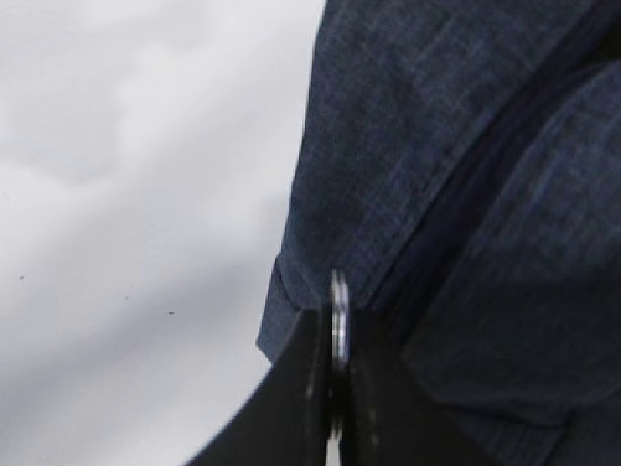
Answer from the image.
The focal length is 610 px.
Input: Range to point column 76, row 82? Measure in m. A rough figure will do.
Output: 0.45
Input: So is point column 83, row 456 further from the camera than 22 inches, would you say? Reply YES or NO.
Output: NO
